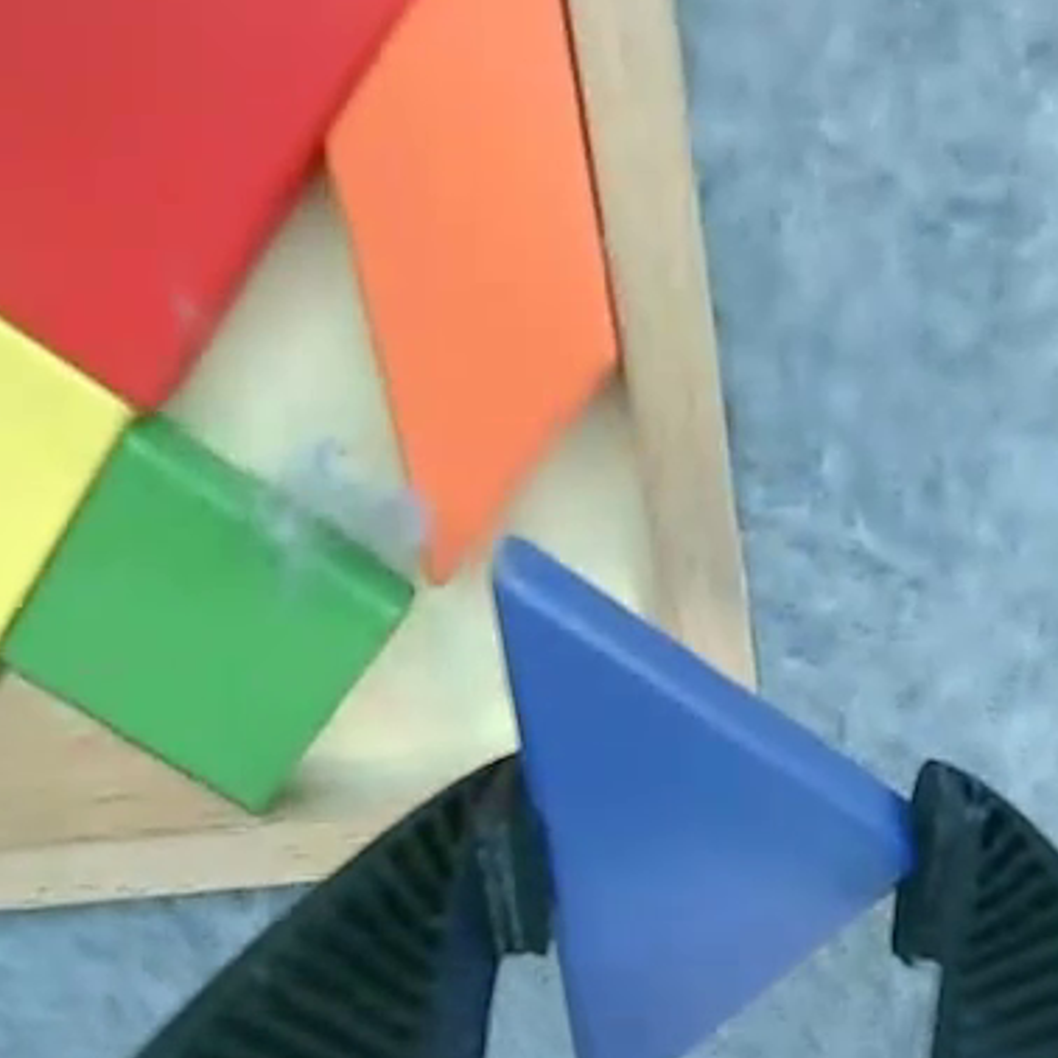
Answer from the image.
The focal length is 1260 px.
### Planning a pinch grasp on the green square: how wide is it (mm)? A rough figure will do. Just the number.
35

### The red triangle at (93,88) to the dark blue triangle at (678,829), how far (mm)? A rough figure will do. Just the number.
91

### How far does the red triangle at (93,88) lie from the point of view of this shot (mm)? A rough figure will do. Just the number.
123

